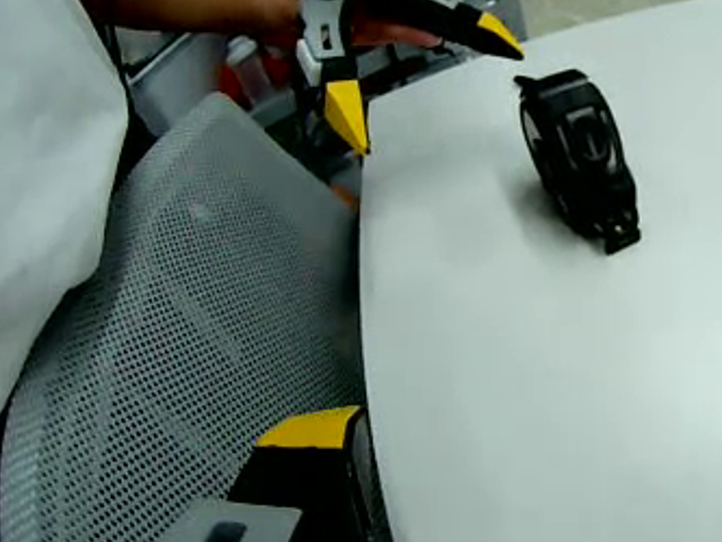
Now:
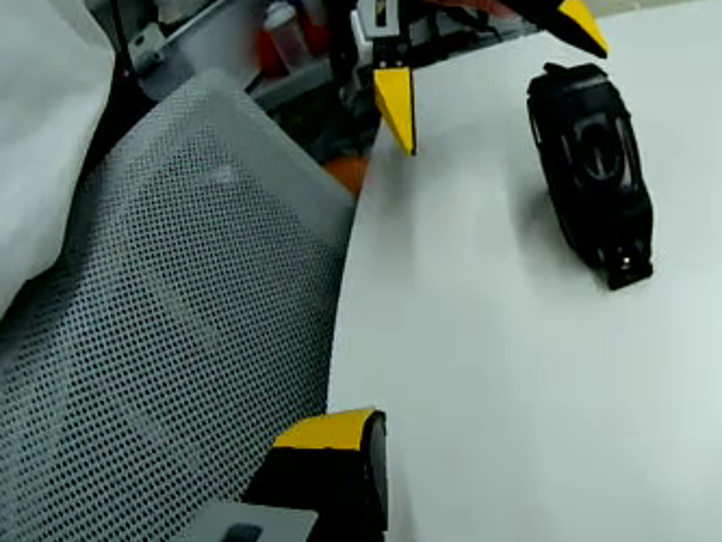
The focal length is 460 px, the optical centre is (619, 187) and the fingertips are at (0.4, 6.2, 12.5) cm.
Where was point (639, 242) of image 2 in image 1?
[627, 213]
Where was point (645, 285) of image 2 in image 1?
[635, 248]
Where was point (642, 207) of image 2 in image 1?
[627, 183]
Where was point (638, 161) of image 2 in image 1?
[620, 144]
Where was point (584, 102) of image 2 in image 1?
[572, 100]
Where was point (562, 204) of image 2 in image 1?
[555, 187]
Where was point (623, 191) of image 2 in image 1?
[610, 171]
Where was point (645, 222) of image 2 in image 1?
[630, 195]
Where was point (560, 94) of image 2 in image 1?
[550, 94]
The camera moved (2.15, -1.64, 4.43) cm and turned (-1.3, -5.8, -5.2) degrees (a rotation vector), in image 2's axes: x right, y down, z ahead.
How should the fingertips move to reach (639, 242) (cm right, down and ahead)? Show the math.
In image 1: (627, 213)
Lens distortion: small
Corrected for the turn = (627, 213) rotated by (1.3, 5.8, 5.2) degrees = (672, 205)
Shift in y = 205 - 242 = -37 px
Pixels from centre = 205 - 187 = 18 px
Depth = (focal length * move down - pixels from centre * move ahead) / shift = (460 * (-1.64) - 18 * 4.43) / (-37) = (-754.4 - 79.74) / (-37) = -834.14 / (-37) = 22.5 cm
Right of the camera = (x - centre x) * depth / focal length = (639 - 619) * 22.5 / 460 = 1.0 cm
Down from the camera = (y - centre y) * depth / focal length = (242 - 187) * 22.5 / 460 = 2.7 cm
Offset = (right, down, depth) - fingertips = (1.0, 2.7, 22.5) - (0.4, 6.2, 12.5) = (0.6, -3.5, 10.0) cm
Between the fingers? no
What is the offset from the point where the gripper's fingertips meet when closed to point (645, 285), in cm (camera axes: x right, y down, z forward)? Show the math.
In image 1: (635, 248)
Lens distortion: small
Corrected for the turn = (635, 248) rotated by (1.3, 5.8, 5.2) degrees = (677, 241)
Shift in y = 241 - 285 = -44 px
Pixels from centre = 241 - 187 = 54 px
Depth = (focal length * move down - pixels from centre * move ahead) / shift = (460 * (-1.64) - 54 * 4.43) / (-44) = (-754.4 - 239.22) / (-44) = -993.62 / (-44) = 22.6 cm
Right of the camera = (x - centre x) * depth / focal length = (645 - 619) * 22.6 / 460 = 1.3 cm
Down from the camera = (y - centre y) * depth / focal length = (285 - 187) * 22.6 / 460 = 4.8 cm
Offset = (right, down, depth) - fingertips = (1.3, 4.8, 22.6) - (0.4, 6.2, 12.5) = (0.9, -1.4, 10.1) cm
Between the fingers? no
